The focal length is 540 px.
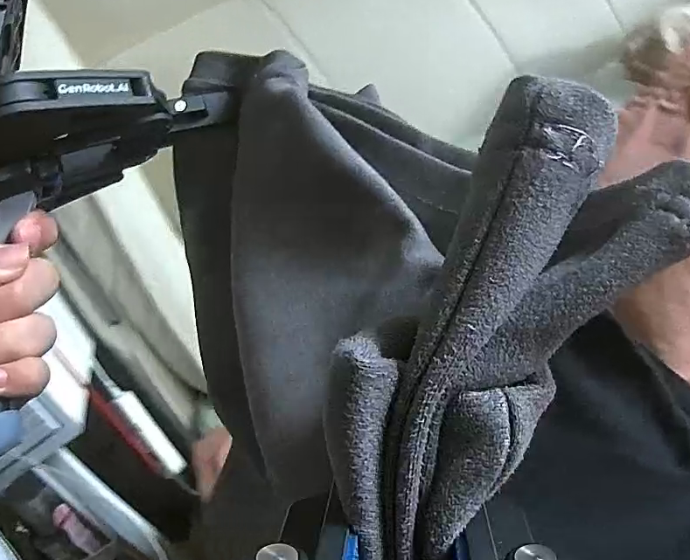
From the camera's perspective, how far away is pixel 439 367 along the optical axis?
7.8cm

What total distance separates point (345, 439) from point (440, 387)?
16 mm

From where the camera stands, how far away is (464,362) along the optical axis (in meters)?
0.078

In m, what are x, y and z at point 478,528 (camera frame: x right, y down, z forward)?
(0.020, 0.037, 0.077)

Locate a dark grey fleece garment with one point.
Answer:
(323, 252)

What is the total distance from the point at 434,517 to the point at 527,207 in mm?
48

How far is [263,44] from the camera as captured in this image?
0.663 meters

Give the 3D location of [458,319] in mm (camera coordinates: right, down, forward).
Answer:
(16, 6, 79)

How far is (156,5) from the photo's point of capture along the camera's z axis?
619 millimetres

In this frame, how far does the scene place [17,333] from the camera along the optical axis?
182mm

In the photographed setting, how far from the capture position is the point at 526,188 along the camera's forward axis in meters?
0.077

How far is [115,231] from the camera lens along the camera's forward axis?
0.569m

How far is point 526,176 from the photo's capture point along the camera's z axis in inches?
3.05

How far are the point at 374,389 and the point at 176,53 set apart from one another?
674 mm
